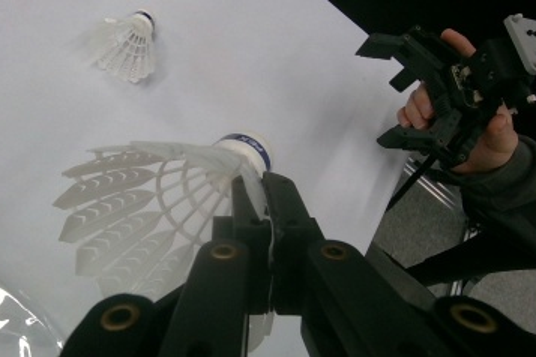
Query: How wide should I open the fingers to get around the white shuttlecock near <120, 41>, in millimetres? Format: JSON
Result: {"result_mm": 63}
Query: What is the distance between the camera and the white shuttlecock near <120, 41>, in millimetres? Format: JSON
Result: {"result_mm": 344}
